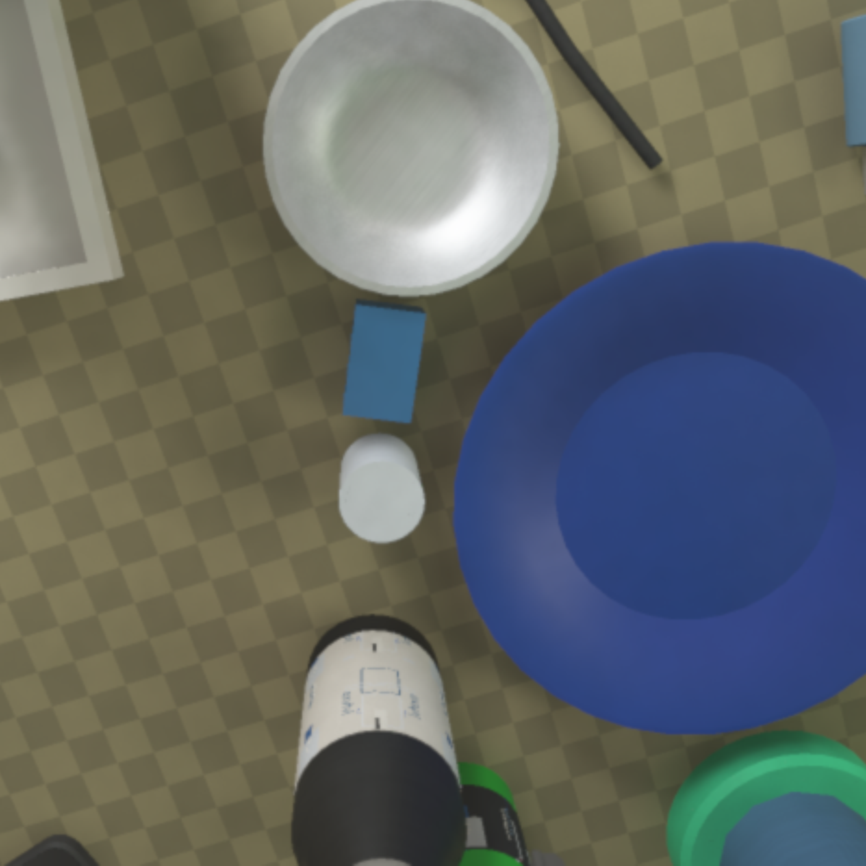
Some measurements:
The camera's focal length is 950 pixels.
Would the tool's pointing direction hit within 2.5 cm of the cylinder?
Nope.
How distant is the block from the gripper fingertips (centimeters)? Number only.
23.2
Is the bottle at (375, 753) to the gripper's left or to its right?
right
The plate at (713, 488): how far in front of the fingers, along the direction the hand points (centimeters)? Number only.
24.5
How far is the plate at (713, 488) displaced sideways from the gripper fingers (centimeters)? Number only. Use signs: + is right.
14.6
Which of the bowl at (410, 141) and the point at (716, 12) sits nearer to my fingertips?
bowl at (410, 141)
